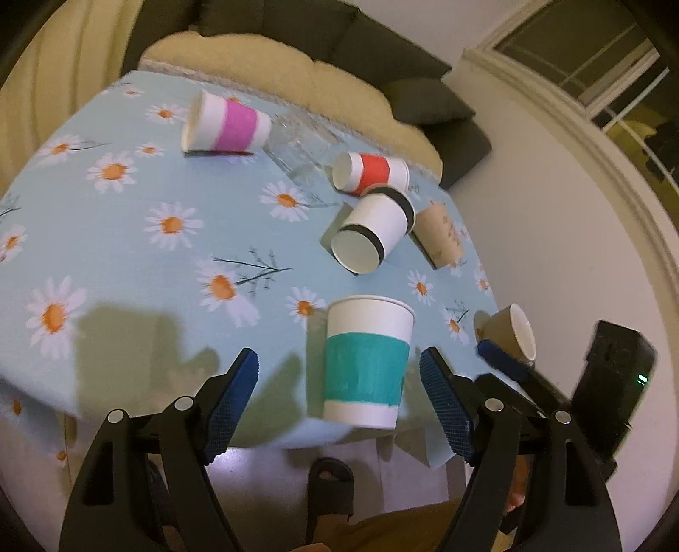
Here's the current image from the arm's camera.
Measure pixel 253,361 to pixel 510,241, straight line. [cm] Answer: approx. 87.9 cm
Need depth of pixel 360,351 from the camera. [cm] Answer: approx. 17.2 cm
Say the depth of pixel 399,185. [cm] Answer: approx. 34.3 cm
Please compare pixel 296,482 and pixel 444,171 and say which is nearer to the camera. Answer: pixel 296,482
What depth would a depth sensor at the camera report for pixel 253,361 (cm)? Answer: approx. 10.9 cm
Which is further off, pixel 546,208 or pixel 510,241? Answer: pixel 510,241
